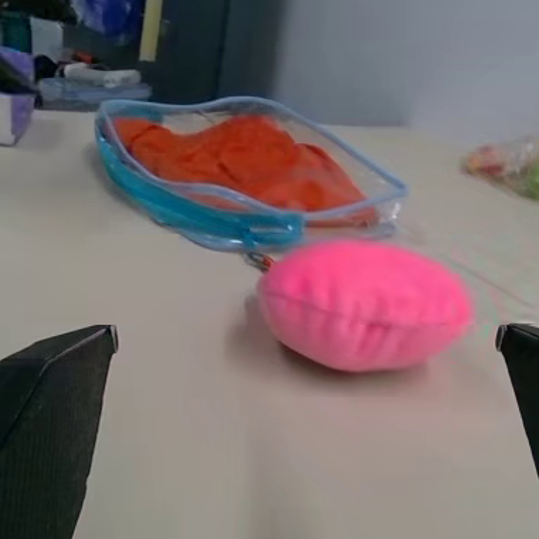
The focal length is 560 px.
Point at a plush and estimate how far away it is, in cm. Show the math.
Pixel: (356, 305)
Opposite edges: (260, 305), (471, 305)
Size in pixels = 471 - 260 = 211 px
True size ~ 9.3 cm
Distance = focal length * true size / size in pixels = 560 * 9.3 / 211 = 24.7 cm
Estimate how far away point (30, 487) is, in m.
0.07
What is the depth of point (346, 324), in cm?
22.6
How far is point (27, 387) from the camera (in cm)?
6.8
